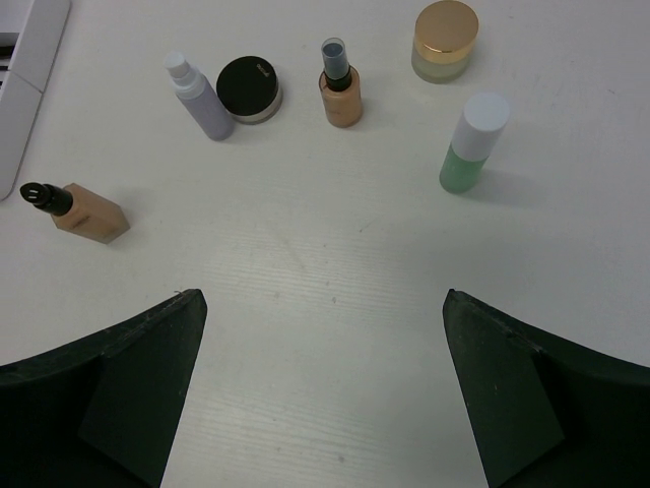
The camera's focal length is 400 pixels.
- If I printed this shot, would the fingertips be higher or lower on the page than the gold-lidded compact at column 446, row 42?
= lower
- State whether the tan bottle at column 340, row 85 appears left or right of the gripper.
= right
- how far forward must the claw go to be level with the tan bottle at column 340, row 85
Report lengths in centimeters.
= 24.0
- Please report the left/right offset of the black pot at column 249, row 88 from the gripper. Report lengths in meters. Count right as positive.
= -0.073
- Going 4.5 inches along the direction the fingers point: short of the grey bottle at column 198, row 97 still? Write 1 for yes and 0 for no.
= 1
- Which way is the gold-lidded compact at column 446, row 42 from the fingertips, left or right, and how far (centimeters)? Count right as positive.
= 10.8
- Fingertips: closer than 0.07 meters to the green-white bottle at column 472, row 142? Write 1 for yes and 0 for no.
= 0
